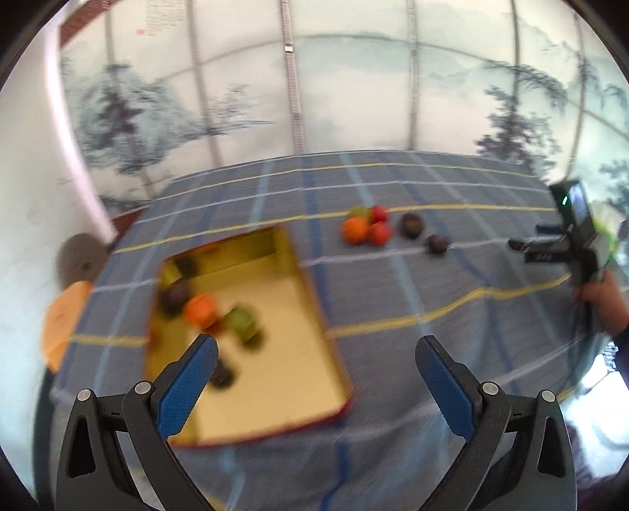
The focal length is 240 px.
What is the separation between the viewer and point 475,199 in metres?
0.430

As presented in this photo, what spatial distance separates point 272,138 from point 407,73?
0.655m

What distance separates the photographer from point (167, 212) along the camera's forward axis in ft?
1.593

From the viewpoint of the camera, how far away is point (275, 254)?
0.336 m

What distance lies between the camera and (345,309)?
0.268 metres

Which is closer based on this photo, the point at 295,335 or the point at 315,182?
the point at 295,335

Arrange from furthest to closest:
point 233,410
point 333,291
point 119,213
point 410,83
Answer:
point 119,213 → point 410,83 → point 333,291 → point 233,410

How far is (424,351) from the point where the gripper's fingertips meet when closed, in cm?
6.0

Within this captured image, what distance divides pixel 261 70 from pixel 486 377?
113.0 cm

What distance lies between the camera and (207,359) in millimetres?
95

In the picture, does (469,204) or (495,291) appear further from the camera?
(469,204)

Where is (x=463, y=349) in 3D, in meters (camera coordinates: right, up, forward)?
(0.142, -0.080, 0.190)

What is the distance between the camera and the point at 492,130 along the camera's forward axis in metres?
0.750

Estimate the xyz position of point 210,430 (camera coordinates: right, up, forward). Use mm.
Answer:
(-99, -155, 174)

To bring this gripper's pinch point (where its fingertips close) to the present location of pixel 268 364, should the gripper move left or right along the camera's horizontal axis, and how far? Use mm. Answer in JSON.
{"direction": "left", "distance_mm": 47}

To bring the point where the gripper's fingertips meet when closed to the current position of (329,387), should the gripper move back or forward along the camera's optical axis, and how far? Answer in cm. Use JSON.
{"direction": "forward", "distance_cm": 7.4}

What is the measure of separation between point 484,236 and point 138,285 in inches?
23.24

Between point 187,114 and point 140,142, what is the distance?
0.344 meters

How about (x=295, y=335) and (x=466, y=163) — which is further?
(x=466, y=163)

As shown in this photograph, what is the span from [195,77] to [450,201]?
1203 millimetres

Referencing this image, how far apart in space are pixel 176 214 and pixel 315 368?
456 mm

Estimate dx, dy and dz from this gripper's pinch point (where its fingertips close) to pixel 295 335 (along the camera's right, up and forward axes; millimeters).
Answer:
(-21, -39, 117)

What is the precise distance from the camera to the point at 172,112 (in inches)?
34.89

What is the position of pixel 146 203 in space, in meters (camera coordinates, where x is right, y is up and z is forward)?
(-1.073, 0.402, 1.229)

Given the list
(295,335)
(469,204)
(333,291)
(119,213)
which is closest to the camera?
(295,335)

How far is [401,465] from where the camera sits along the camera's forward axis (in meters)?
0.139

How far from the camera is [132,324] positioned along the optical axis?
26.6cm
